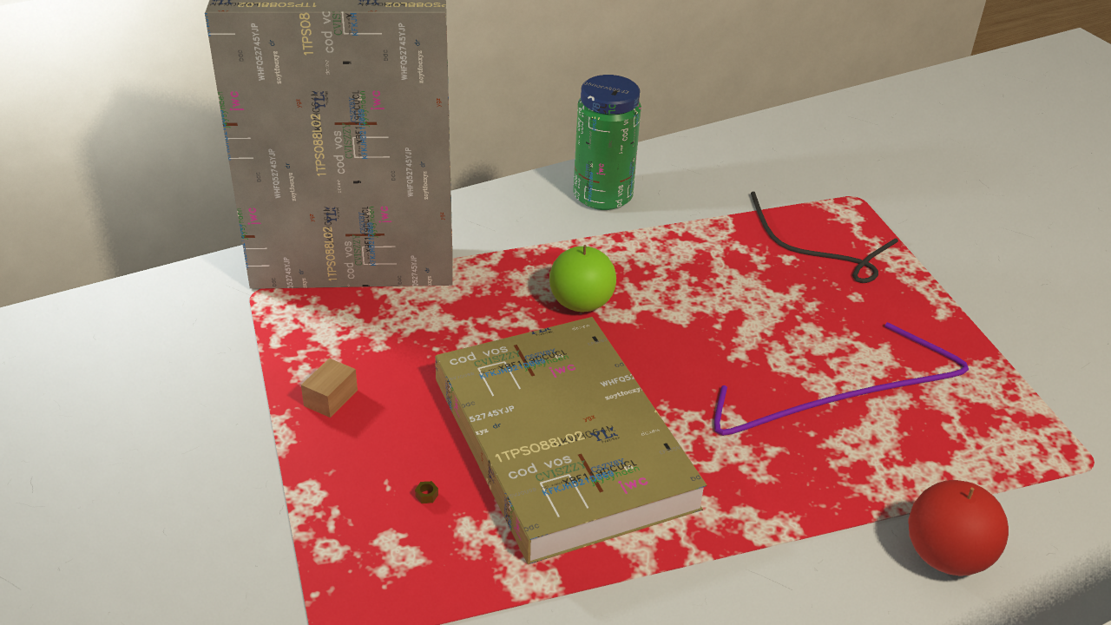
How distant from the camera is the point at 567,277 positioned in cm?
111.2

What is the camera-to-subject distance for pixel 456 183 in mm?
1538

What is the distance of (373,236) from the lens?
112.8 centimetres

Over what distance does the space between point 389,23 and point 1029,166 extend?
0.794 meters

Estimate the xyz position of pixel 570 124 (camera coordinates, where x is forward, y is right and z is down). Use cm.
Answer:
(157.1, 2.0, -24.7)

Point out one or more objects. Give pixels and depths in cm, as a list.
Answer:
- block (329, 387): 101.9 cm
- jar (607, 141): 122.4 cm

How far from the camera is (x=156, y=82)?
4.149ft

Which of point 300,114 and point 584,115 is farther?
point 584,115

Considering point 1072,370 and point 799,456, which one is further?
point 1072,370

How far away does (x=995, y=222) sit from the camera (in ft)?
4.238

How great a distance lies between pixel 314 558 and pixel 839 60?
116.8cm

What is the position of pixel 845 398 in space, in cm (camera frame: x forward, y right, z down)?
(106.4, 25.9, 7.6)

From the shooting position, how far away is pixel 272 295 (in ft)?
3.778

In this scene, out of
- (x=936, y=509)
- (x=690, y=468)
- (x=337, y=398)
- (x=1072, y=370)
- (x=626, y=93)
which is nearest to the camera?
(x=936, y=509)

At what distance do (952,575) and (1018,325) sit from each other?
0.336m

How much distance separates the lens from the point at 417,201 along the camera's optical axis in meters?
1.107

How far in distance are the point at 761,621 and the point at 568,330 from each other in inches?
12.71

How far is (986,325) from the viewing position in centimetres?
115.6
